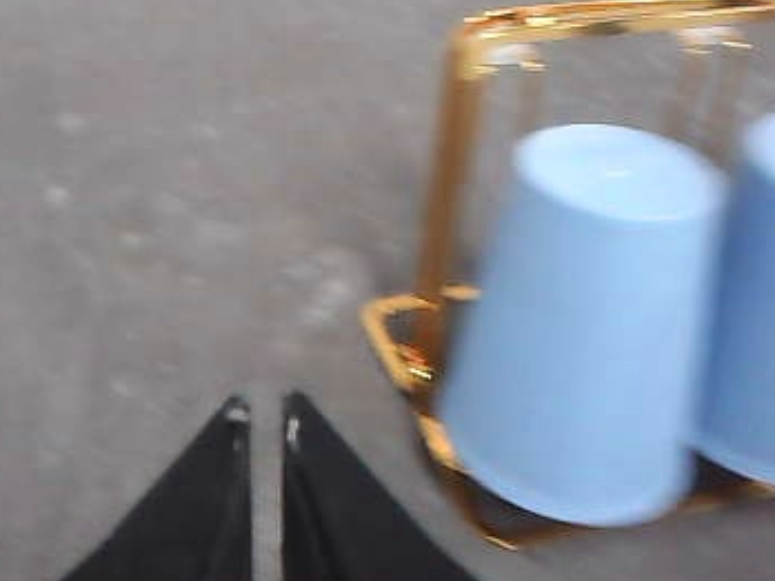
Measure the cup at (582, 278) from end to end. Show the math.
Actual span ≈ 12.6 cm
Edge pixels: (556, 518), (599, 126)
Apparent span = sqrt((599 - 556)^2 + (518 - 126)^2) = 394 px
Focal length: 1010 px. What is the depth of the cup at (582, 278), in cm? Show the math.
Distance = focal length * actual span / apparent span = 1010 * 12.6 / 394 = 32.3 cm
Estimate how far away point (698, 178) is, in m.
0.302
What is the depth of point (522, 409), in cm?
31.7
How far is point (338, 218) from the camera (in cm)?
52.9
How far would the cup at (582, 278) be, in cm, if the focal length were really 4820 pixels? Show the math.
Distance = focal length * actual span / apparent span = 4820 * 12.6 / 394 = 154.1 cm
